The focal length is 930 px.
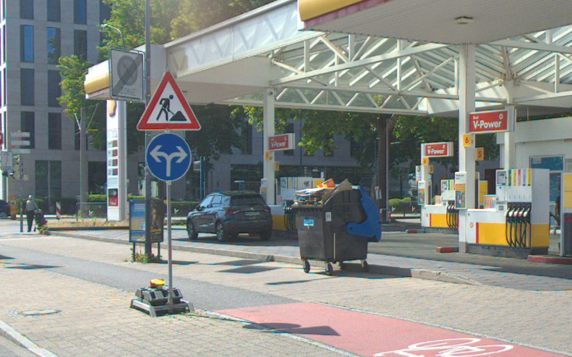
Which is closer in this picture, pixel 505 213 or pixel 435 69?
pixel 505 213

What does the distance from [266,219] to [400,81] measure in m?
8.75

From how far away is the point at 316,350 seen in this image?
29.9ft

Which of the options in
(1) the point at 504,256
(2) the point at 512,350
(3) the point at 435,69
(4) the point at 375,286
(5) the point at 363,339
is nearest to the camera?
(2) the point at 512,350

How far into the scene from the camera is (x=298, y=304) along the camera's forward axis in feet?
41.8

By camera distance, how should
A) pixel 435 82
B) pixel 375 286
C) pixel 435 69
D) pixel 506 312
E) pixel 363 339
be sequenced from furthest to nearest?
pixel 435 82 > pixel 435 69 > pixel 375 286 > pixel 506 312 > pixel 363 339

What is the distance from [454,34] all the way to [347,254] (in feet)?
24.1

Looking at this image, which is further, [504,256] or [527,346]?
[504,256]

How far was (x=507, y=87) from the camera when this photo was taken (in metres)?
37.6

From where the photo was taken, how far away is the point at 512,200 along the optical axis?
21068 mm

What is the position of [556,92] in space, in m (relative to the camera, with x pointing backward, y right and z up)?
(-35.42, 10.41, 3.18)

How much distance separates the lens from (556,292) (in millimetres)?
12759

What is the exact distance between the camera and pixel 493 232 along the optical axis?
21.7 m

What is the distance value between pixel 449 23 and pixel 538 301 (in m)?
9.67

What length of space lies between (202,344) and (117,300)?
4456mm

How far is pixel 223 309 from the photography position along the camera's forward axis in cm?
1237

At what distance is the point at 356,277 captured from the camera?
15741 mm

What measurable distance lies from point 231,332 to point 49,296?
207 inches

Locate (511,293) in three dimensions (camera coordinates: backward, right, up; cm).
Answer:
(-1273, 314, -153)

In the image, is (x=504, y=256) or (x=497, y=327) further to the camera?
(x=504, y=256)

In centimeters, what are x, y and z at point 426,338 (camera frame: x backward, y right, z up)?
(-955, 146, -159)

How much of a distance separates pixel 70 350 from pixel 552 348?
16.6 ft

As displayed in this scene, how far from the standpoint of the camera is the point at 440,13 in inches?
754
